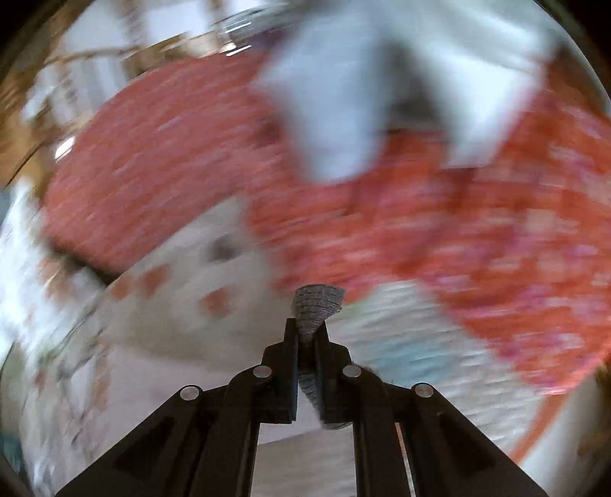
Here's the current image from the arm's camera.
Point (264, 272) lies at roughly 15.6 inches from the camera.
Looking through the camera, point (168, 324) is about 14.1 inches away.
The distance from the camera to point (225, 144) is 18.1 inches.
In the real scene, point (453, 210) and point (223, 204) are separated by 19.8 inches, point to point.
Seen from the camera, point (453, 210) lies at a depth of 8.7 inches.
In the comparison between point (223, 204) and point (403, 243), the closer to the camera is point (403, 243).
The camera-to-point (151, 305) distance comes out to 15.4 inches.
